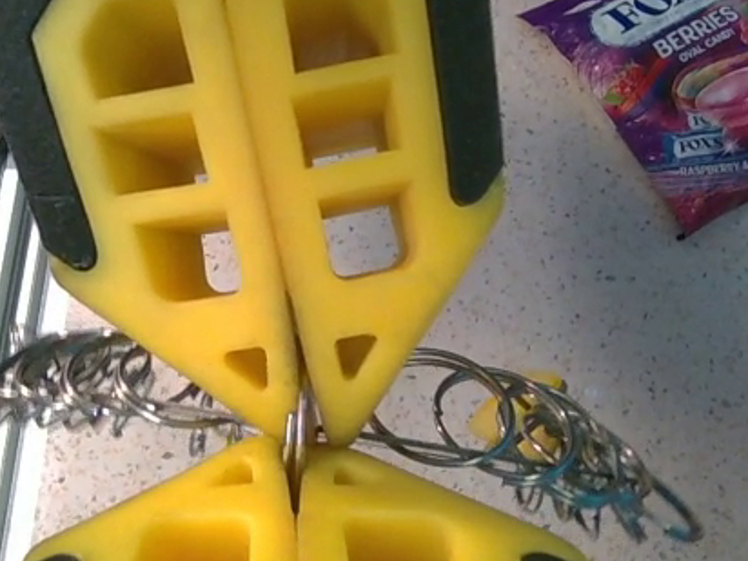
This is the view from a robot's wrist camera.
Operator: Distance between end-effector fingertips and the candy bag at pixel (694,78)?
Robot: 39.8 cm
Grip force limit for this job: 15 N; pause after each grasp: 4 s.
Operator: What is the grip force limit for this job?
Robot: 15 N
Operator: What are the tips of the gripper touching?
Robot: thin metal wire or ring
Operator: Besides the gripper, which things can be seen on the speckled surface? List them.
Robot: linked metal rings, purple candy bag, small yellow object
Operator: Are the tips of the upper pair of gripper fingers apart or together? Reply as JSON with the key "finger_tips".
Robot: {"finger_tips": "together"}
